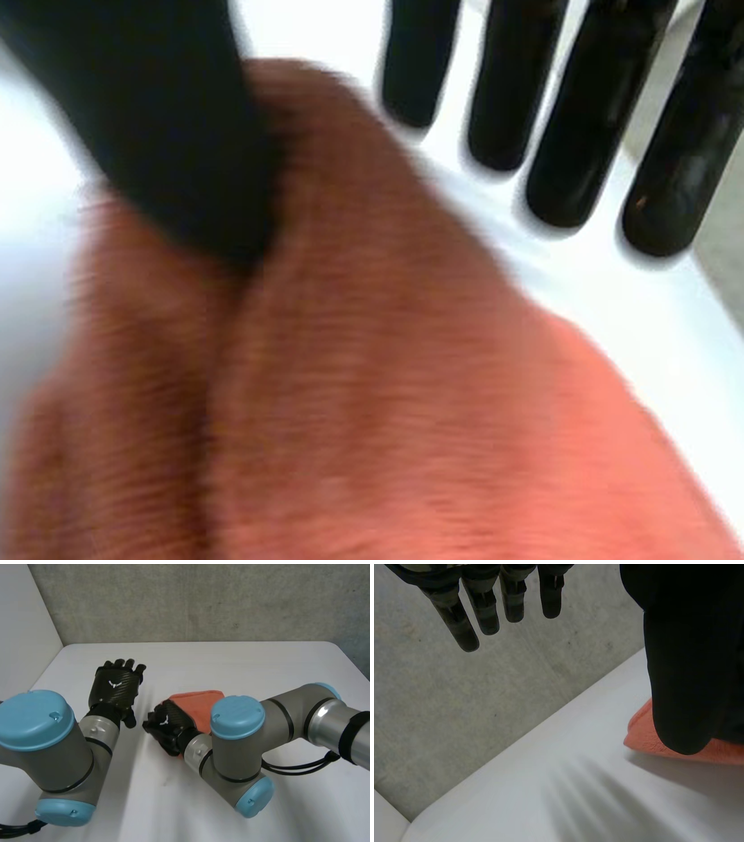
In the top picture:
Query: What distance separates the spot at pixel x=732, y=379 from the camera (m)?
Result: Around 0.517 m
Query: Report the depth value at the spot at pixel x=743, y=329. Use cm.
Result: Around 63.6 cm
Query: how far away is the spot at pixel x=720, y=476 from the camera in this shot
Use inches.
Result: Around 14.7 in
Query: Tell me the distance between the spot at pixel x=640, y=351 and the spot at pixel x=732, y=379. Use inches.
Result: Around 6.3 in
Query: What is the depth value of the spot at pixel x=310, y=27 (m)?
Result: Around 0.370 m
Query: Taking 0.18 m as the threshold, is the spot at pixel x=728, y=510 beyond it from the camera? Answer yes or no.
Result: Yes
